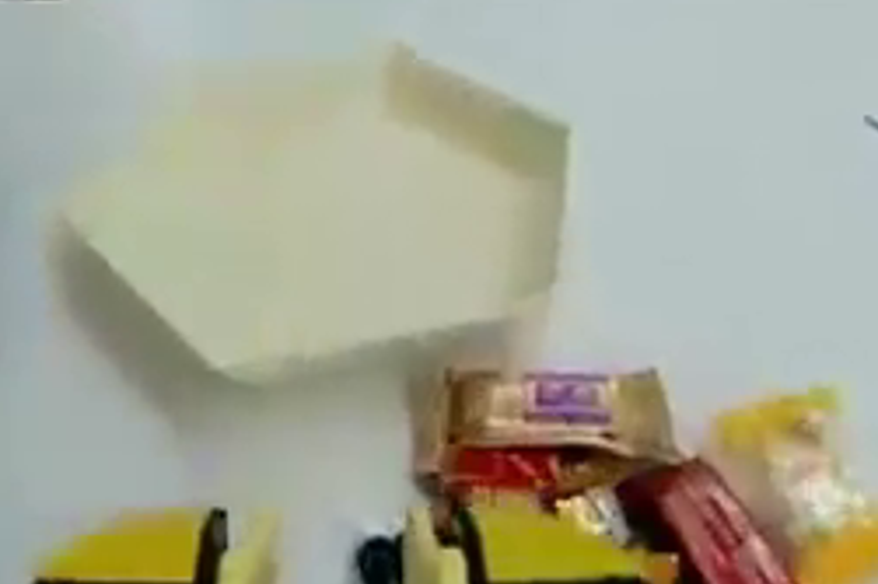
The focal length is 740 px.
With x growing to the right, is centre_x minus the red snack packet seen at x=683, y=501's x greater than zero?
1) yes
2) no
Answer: 2
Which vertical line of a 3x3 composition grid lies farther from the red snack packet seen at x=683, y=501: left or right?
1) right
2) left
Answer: 2
